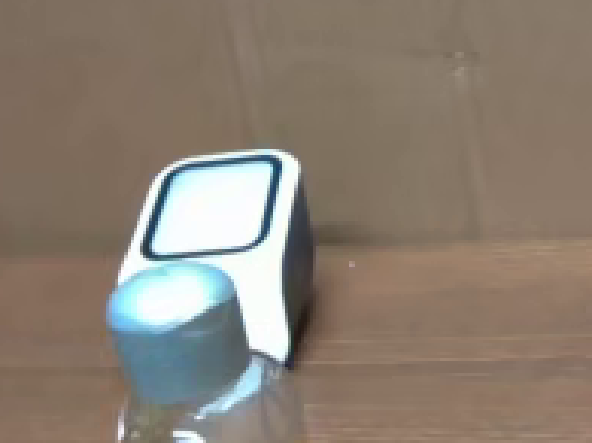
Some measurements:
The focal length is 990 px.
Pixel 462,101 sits 61.7 cm from the camera.
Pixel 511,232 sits 63.8 cm from the camera.
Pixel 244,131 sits 68.7 cm from the camera.
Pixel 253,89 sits 67.2 cm from the camera.
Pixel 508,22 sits 58.7 cm from the camera.
